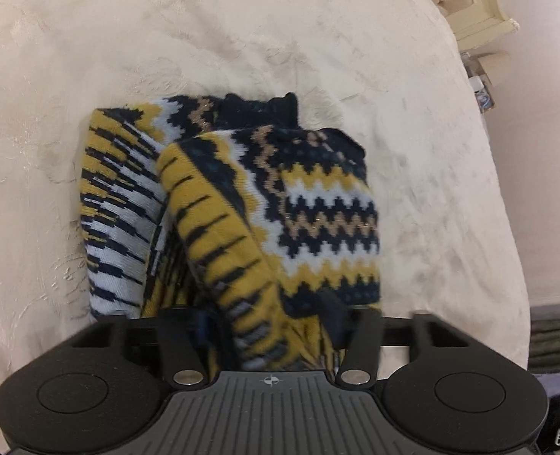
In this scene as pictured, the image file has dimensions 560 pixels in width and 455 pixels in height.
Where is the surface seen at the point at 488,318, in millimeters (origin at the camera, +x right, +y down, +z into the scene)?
(466, 200, 478)

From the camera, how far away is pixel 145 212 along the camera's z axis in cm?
14.7

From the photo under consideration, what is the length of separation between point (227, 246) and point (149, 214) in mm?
52

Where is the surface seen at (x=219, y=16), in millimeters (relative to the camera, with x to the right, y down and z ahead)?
(-59, -210, 219)

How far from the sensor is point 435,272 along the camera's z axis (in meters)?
0.411

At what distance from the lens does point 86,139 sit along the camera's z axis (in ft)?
0.464

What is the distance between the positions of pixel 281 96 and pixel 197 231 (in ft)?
0.589

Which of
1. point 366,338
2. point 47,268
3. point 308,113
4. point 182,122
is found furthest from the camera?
point 308,113

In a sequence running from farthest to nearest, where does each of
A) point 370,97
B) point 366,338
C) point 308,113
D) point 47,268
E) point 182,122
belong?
point 370,97
point 308,113
point 182,122
point 47,268
point 366,338

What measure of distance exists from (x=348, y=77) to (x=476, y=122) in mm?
911

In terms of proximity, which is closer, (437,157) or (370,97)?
(370,97)

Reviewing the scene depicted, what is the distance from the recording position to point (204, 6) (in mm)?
208

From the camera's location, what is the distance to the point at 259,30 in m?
0.250

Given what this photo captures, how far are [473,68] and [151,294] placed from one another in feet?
5.781

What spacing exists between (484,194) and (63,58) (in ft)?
3.263

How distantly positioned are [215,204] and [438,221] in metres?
0.441

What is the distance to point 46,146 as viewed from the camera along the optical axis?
12.1cm

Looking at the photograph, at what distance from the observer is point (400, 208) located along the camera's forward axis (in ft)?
1.176

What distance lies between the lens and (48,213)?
12.1cm

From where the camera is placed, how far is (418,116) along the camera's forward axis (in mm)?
484

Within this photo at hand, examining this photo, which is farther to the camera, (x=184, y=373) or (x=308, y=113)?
(x=308, y=113)

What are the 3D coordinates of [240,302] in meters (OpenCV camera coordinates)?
(-0.019, 0.036, 0.134)
